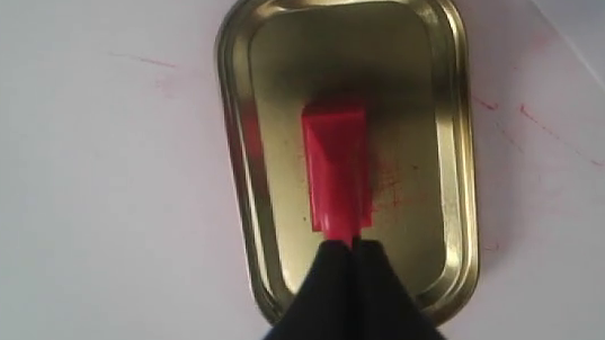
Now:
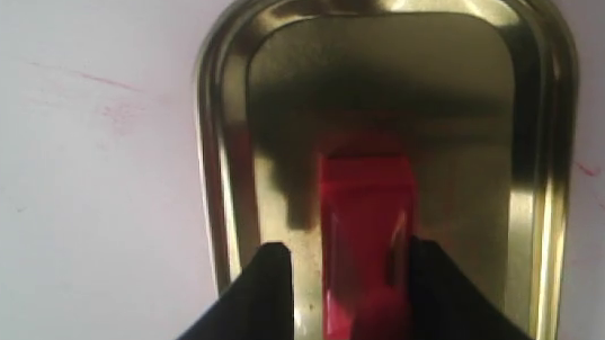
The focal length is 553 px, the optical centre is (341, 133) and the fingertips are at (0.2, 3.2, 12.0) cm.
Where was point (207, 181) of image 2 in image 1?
[227, 126]
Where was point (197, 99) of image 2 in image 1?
[217, 68]
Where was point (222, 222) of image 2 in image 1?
[239, 155]
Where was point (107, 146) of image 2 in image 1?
[158, 108]
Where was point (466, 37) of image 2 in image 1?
[393, 18]
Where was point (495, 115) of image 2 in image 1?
[417, 70]
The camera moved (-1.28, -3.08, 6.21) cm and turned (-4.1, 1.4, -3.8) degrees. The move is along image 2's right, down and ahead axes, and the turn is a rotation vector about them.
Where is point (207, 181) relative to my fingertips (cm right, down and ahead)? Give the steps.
Match in image 1: (227, 126)
Lens distortion: small
Corrected for the turn = (227, 126) rotated by (4.1, -1.4, 3.8) degrees = (214, 78)
Shift in y = 78 - 181 = -103 px
Pixels from centre = 78 - 133 = -55 px
Depth = (focal length · move down - pixels from centre · move ahead) / shift = (553 · (-3.08) - (-55) · 6.21) / (-103) = (-1703.24 - (-341.55)) / (-103) = -1361.69 / (-103) = 13.2 cm
Right of the camera = (x - centre x) · depth / focal length = (207 - 341) · 13.2 / 553 = -3.2 cm
Down from the camera = (y - centre y) · depth / focal length = (181 - 133) · 13.2 / 553 = 1.1 cm
Offset = (right, down, depth) - fingertips = (-3.2, 1.1, 13.2) - (0.2, 3.2, 12.0) = (-3.4, -2.1, 1.2) cm
Between the fingers? no
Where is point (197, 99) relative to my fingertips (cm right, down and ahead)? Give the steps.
Match in image 1: (217, 68)
Lens distortion: small
Corrected for the turn = (217, 68) rotated by (4.1, -1.4, 3.8) degrees = (207, 18)
Shift in y = 18 - 99 = -81 px
Pixels from centre = 18 - 133 = -115 px
Depth = (focal length · move down - pixels from centre · move ahead) / shift = (553 · (-3.08) - (-115) · 6.21) / (-81) = (-1703.24 - (-714.15)) / (-81) = -989.09 / (-81) = 12.2 cm
Right of the camera = (x - centre x) · depth / focal length = (197 - 341) · 12.2 / 553 = -3.2 cm
Down from the camera = (y - centre y) · depth / focal length = (99 - 133) · 12.2 / 553 = -0.8 cm
Offset = (right, down, depth) - fingertips = (-3.2, -0.8, 12.2) - (0.2, 3.2, 12.0) = (-3.4, -4.0, 0.2) cm
Between the fingers? no
